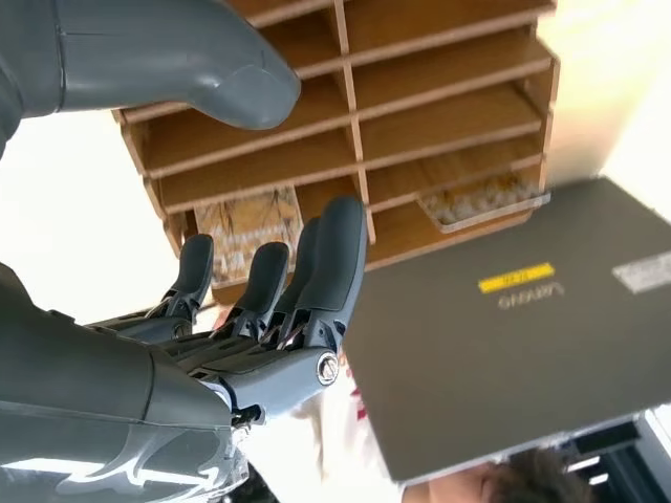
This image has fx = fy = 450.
(1) Estimate depth: the spot at (563, 193). Use a full sentence.
Solution: The depth at the spot at (563, 193) is 51.7 centimeters.
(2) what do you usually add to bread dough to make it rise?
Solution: yeast
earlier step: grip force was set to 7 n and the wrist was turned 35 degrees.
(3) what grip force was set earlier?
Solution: the grip force was set to 7 n.
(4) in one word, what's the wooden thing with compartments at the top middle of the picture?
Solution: shelf
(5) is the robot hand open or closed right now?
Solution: it's open, with the thumb held away from the fingers.
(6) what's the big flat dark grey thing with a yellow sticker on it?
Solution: a lenovo laptop
